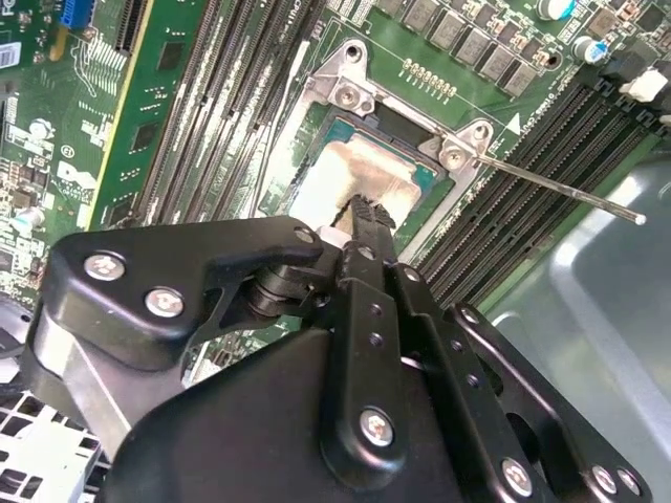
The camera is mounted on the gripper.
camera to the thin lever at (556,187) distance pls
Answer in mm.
116
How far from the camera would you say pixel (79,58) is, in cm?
14.6
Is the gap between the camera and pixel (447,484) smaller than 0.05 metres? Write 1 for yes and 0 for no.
0
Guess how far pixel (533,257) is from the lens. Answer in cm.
18.6
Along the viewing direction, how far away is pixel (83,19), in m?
0.136
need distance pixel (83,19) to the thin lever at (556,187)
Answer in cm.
15.8
